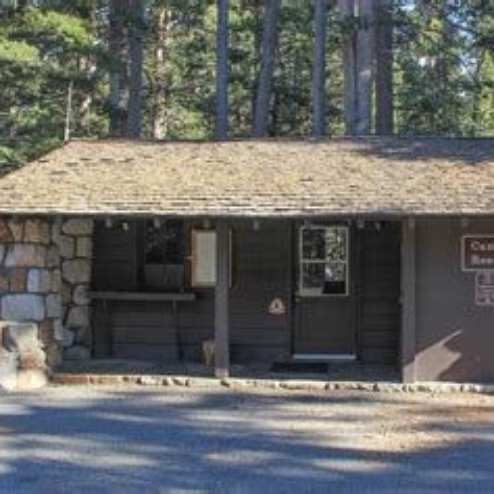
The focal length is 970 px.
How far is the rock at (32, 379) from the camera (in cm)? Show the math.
Endpoints: (17, 380), (48, 380)
Actual size ~ 39.7 cm
Size in pixels = 48 - 17 = 31 px
Depth = focal length * actual size / size in pixels = 970 * 39.7 / 31 = 1242.2 cm
